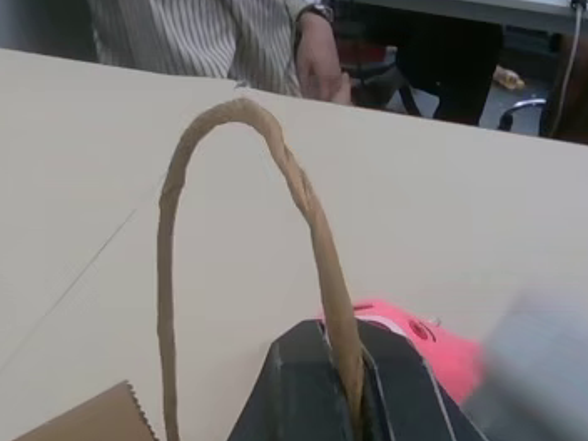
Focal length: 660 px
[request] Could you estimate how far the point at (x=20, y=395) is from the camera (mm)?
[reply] 342
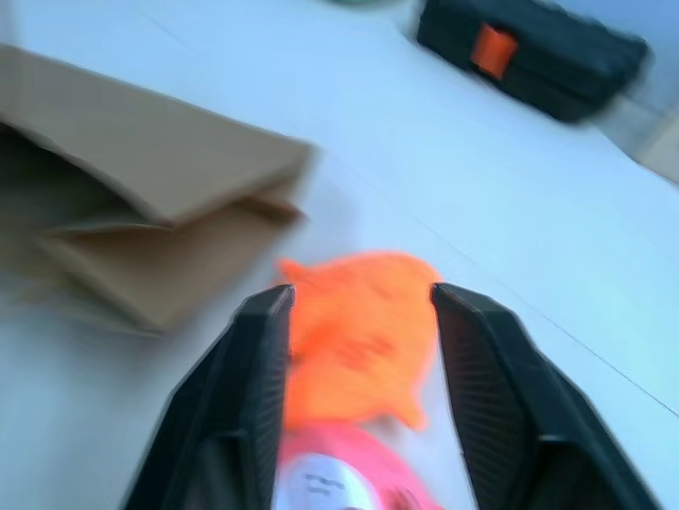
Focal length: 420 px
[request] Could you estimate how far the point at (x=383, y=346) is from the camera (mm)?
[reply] 186
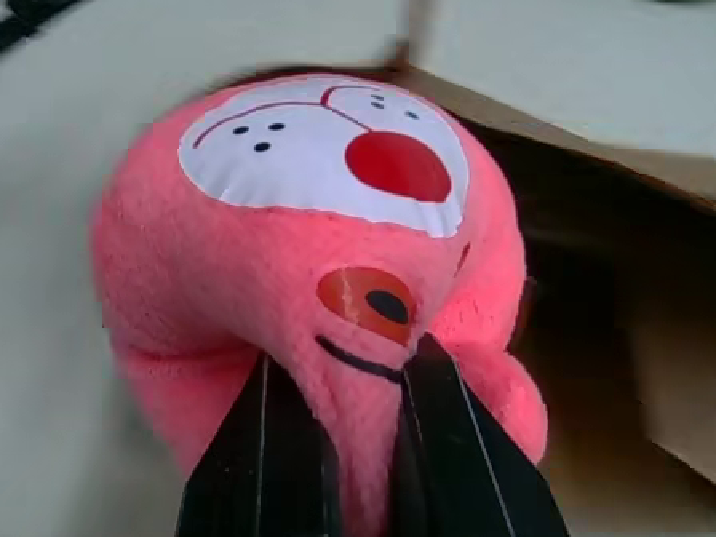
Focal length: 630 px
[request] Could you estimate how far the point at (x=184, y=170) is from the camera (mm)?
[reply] 95
